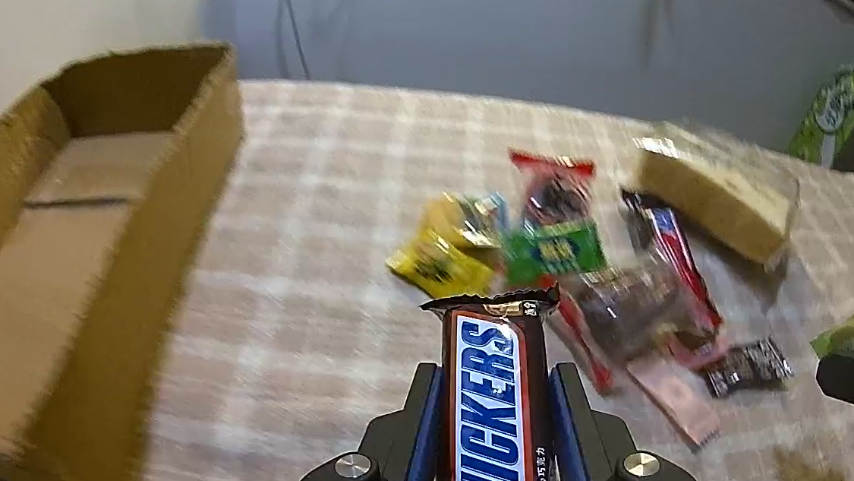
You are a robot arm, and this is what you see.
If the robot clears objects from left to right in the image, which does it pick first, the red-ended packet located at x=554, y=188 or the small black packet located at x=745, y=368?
The red-ended packet.
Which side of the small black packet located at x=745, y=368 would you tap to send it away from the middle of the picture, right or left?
Left.
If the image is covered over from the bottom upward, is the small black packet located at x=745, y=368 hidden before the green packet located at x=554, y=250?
Yes.
